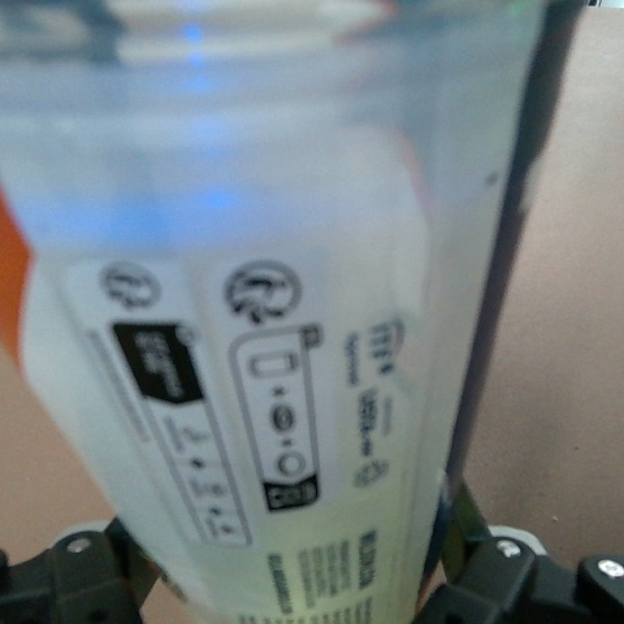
Q: Please report the up or down distance, in the wrist camera image, between the gripper's pointing line and the canister located at 271,326.
A: up 70 millimeters
Q: Compute the depth of the canister located at 271,326 in camera coordinates.
A: 59 millimeters
